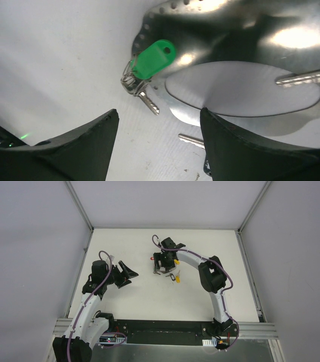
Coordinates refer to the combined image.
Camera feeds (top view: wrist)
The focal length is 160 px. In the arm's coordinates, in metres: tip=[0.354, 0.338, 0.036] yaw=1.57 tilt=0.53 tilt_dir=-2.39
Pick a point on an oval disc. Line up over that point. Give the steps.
Oval disc: pixel (241, 88)
Spot straight below the gripper: (165, 101)
Error right in the image ≈ 0.064 m
Error up in the image ≈ 0.026 m
Image right, in the arm's axes = (cos(yaw), sin(yaw)) = (cos(1.57), sin(1.57)) = (0.001, 1.000)
Image up, in the arm's axes = (-sin(yaw), cos(yaw)) = (-1.000, 0.001)
Move = error right × image right + error up × image up = 0.064 × (0.001, 1.000) + 0.026 × (-1.000, 0.001) = (-0.026, 0.064) m
New position = tip + move = (0.354, 0.338) + (-0.026, 0.064) = (0.328, 0.402) m
Distance to move = √((-0.026)² + 0.064²) = 0.069 m
Lined up before the move (within 0.02 m)? 0.069 ≥ 0.02, so no
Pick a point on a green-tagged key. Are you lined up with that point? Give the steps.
Green-tagged key: pixel (153, 60)
Spot straight below the gripper: (165, 101)
Error right in the image ≈ -0.009 m
Error up in the image ≈ 0.044 m
Image right, in the arm's axes = (cos(yaw), sin(yaw)) = (cos(1.57), sin(1.57)) = (0.001, 1.000)
Image up, in the arm's axes = (-sin(yaw), cos(yaw)) = (-1.000, 0.001)
Move = error right × image right + error up × image up = -0.009 × (0.001, 1.000) + 0.044 × (-1.000, 0.001) = (-0.044, -0.009) m
New position = tip + move = (0.354, 0.338) + (-0.044, -0.009) = (0.310, 0.329) m
Distance to move = √((-0.044)² + (-0.009)²) = 0.045 m
Lined up (within 0.02 m)? 0.045 ≥ 0.02, so no
